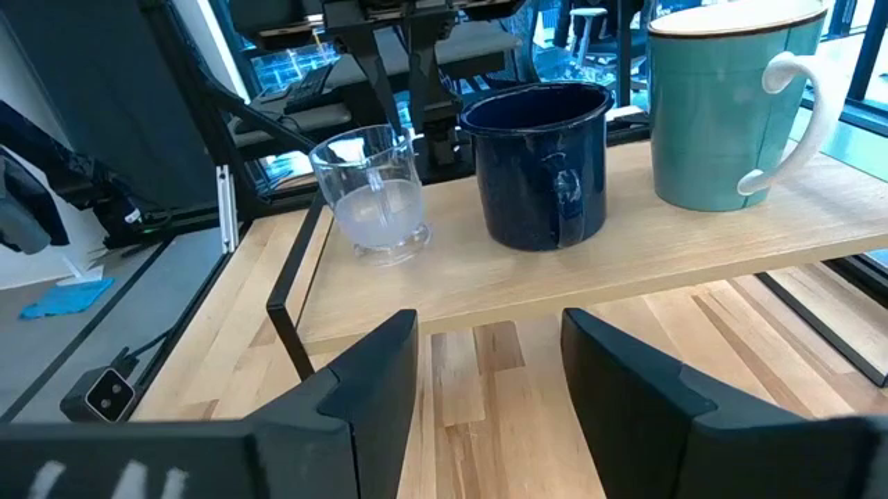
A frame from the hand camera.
From the hand's current position, the large mug @ x=722, y=103 is to the right.
In the wrist camera image, the vertical offset of the large mug @ x=722, y=103 from the gripper's pointing line is 4.5 cm up.
The forward distance from the fingertips along the tool axis to the large mug @ x=722, y=103 is 18.5 cm.
